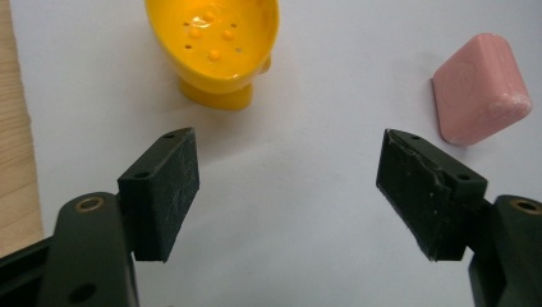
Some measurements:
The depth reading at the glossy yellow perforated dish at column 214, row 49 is 0.18 m.
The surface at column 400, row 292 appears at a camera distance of 0.16 m.
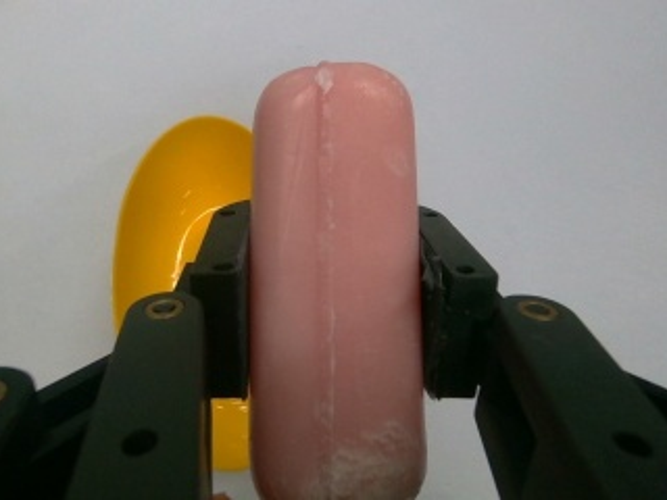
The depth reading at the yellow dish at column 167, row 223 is 0.18 m.
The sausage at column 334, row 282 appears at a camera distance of 0.08 m.
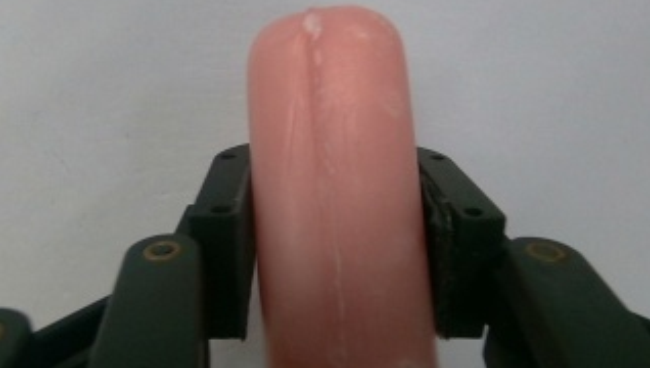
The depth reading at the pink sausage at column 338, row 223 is 0.08 m.
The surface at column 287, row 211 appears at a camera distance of 0.08 m.
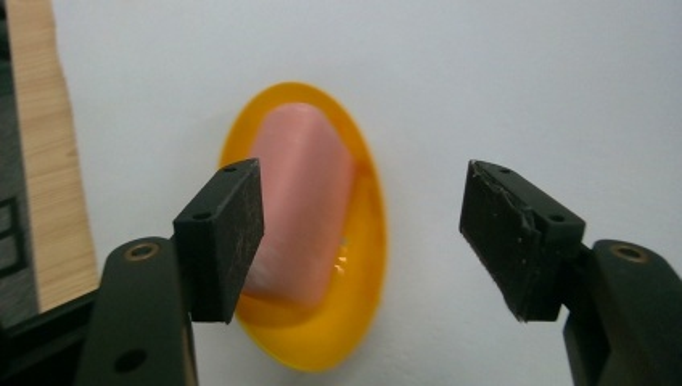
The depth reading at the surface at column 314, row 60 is 0.25 m.
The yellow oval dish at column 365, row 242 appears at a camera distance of 0.17 m.
